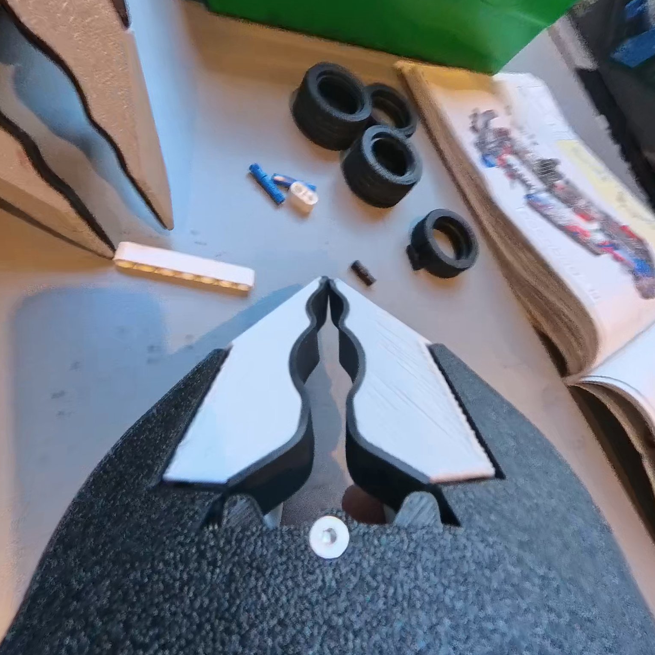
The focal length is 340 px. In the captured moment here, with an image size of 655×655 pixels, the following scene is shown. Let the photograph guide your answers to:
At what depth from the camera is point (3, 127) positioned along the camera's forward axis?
10.0cm

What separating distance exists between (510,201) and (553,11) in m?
0.168

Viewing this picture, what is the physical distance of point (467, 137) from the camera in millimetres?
245

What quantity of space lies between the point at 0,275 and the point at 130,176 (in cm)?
5.8

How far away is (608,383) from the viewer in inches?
8.18

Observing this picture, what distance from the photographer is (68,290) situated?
0.133 metres

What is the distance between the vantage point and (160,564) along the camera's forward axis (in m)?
0.050

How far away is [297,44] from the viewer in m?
0.223

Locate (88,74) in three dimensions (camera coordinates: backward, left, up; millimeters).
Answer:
(-104, 73, 78)

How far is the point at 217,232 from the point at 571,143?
13.87 inches

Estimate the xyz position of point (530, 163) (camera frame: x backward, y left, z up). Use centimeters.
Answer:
(-26.6, -16.2, 13.1)

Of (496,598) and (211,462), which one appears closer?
(496,598)

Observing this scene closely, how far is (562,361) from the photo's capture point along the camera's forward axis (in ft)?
0.779

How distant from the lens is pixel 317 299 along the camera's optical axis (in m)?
0.123

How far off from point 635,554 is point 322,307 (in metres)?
0.253
